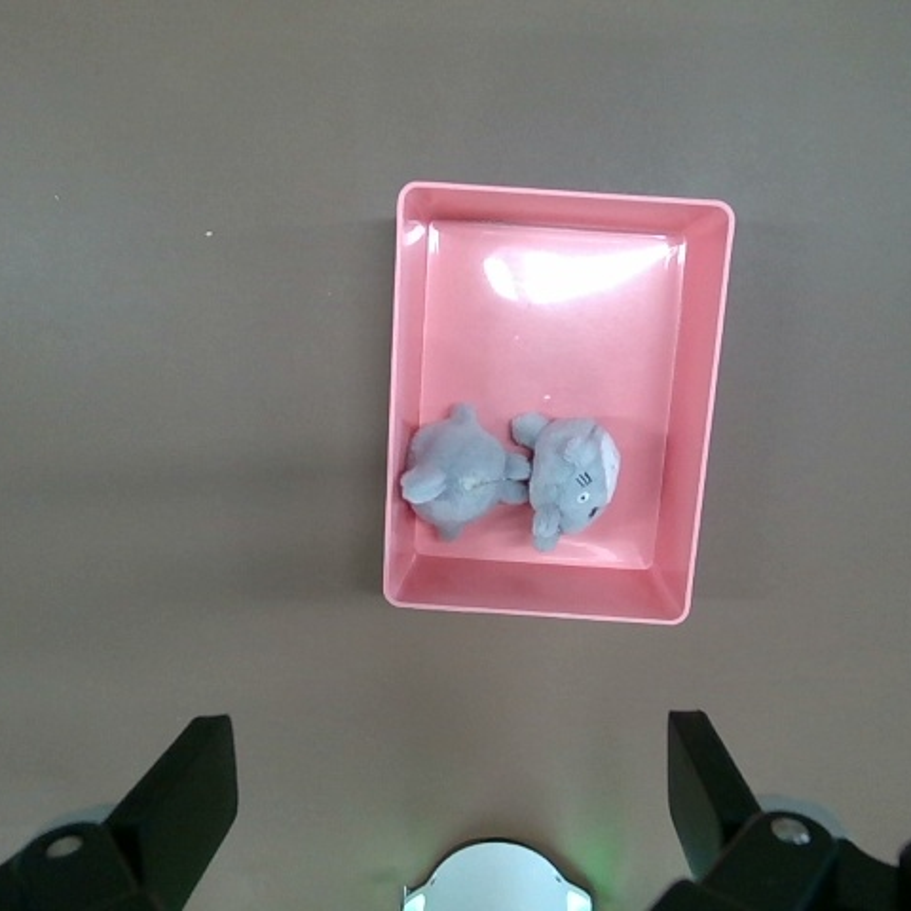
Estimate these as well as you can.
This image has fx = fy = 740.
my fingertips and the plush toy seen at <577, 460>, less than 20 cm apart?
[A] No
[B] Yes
A
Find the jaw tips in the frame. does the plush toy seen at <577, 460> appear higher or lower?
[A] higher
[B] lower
A
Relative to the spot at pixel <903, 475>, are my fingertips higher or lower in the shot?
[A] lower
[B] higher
A
